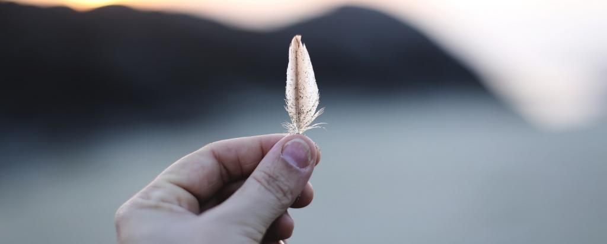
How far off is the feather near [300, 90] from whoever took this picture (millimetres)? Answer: 253 millimetres
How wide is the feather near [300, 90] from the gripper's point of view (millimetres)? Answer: 16 millimetres
